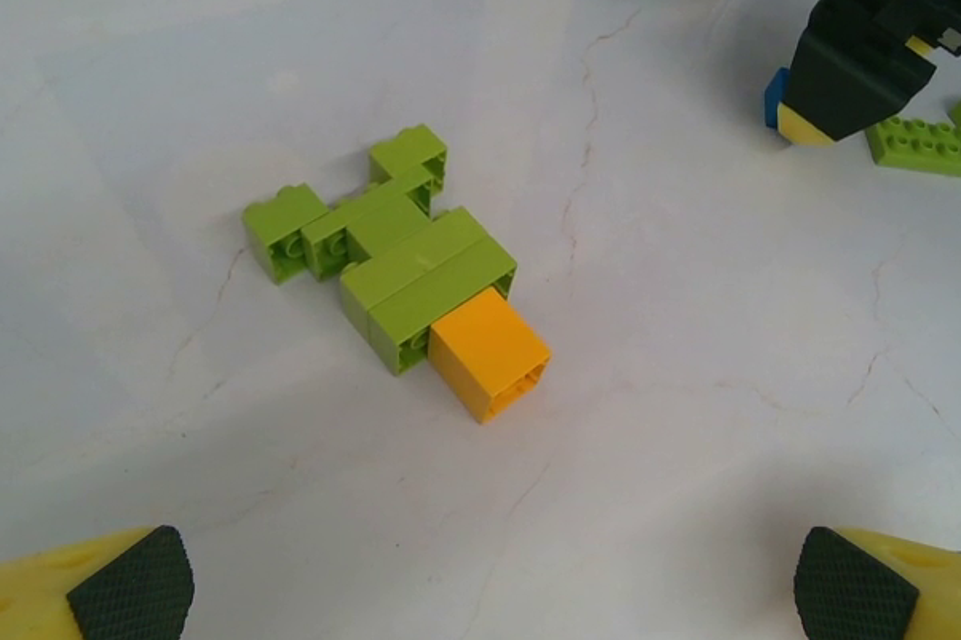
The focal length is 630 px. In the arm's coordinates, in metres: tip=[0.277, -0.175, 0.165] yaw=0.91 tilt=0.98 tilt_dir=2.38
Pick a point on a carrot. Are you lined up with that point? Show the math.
Carrot: pixel (411, 272)
Spot straight below the gripper: (435, 633)
Error right in the image ≈ -0.016 m
Error up in the image ≈ 0.131 m
Image right, in the arm's axes = (cos(yaw), sin(yaw)) = (cos(0.91), sin(0.91)) = (0.614, 0.790)
Image up, in the arm's axes = (-sin(yaw), cos(yaw)) = (-0.790, 0.614)
Move = error right × image right + error up × image up = -0.016 × (0.614, 0.790) + 0.131 × (-0.790, 0.614) = (-0.113, 0.068) m
Target = tip + move = (0.277, -0.175) + (-0.113, 0.068) = (0.164, -0.107) m
Length of the move = √((-0.113)² + 0.068²) = 0.132 m
Lined up (within 0.02 m)? 0.132 ≥ 0.02, so no
